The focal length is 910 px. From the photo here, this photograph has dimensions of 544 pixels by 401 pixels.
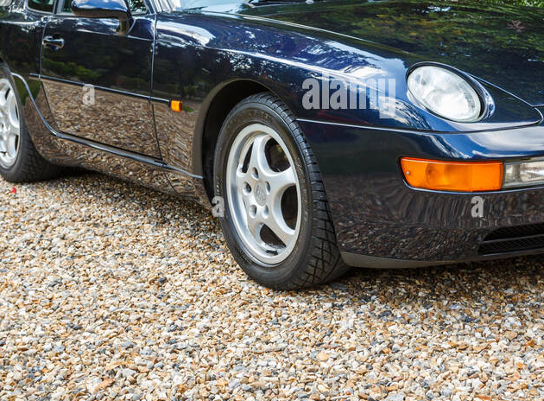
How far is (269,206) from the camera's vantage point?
3.44 meters

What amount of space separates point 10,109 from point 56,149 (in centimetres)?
81

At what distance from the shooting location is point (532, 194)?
279cm

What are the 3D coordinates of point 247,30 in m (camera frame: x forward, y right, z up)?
(3.46, -0.09, 0.65)

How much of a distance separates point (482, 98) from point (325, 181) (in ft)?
1.95

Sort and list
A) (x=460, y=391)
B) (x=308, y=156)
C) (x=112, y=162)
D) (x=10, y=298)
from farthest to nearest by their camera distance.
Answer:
(x=112, y=162) → (x=10, y=298) → (x=308, y=156) → (x=460, y=391)

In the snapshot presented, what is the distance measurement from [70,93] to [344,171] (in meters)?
2.08

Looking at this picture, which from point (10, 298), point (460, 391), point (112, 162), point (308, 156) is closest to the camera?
point (460, 391)

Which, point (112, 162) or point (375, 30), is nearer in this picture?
point (375, 30)

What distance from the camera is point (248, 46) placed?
3384mm

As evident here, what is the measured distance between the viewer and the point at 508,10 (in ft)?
12.8

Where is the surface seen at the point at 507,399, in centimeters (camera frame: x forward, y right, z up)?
(255, 66, -56)

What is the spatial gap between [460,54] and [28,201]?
2.95 meters

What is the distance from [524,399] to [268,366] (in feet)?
2.63

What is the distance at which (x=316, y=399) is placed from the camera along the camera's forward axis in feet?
8.72

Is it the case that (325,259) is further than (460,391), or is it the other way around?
(325,259)

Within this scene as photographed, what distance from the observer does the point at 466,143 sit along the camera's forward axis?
108 inches

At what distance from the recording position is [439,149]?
2759 mm

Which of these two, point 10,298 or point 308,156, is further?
point 10,298

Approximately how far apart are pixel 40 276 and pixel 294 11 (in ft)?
5.07

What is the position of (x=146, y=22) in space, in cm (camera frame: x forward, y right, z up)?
(395, -54, 77)

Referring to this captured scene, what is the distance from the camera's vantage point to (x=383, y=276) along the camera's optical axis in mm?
3527

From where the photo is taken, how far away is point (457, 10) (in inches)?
150
